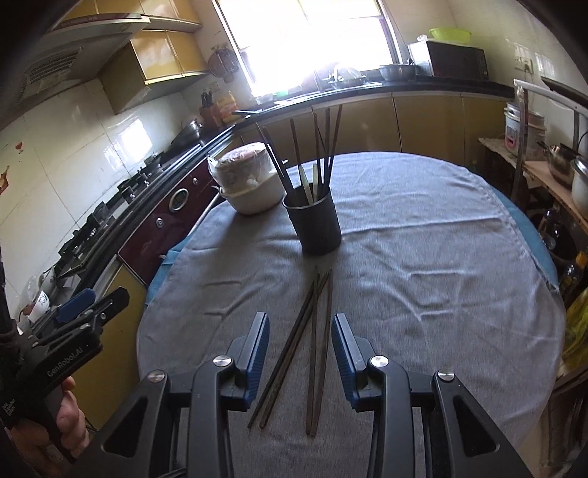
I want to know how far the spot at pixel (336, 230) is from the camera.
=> 37.8 centimetres.
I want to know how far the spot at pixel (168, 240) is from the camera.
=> 60.6 centimetres.
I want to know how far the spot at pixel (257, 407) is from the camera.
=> 23.6 centimetres.
